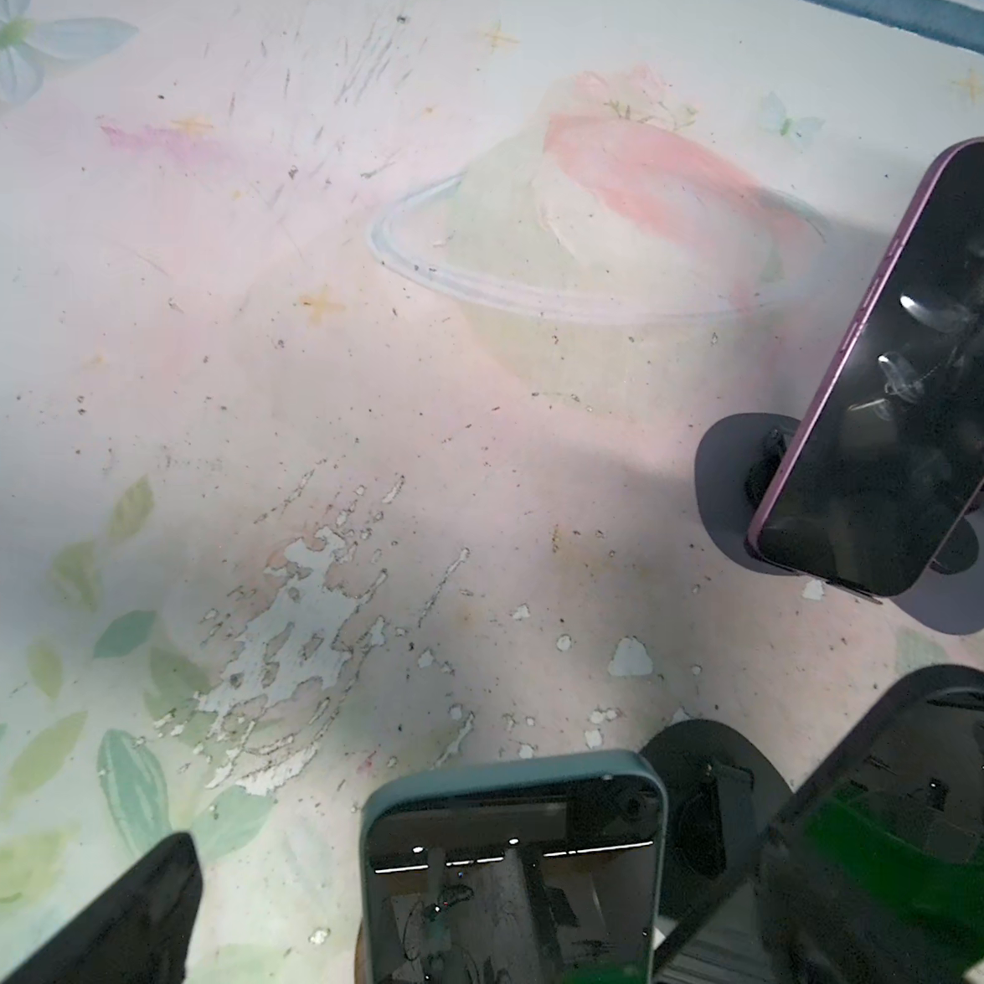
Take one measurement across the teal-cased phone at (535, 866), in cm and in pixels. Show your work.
Physical span ≈ 7.6 cm
Edge pixels: (359, 866), (662, 866)
Apparent span = 662 - 359 = 303 px
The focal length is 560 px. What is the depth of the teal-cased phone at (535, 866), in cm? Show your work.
Depth = focal length × physical span / apparent span = 560 × 7.6 / 303 = 14.0 cm
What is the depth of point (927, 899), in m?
0.149
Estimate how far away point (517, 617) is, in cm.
26.3
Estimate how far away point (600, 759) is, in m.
0.132
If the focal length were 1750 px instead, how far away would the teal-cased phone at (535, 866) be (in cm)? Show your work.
Depth = focal length × physical span / apparent span = 1750 × 7.6 / 303 = 43.9 cm
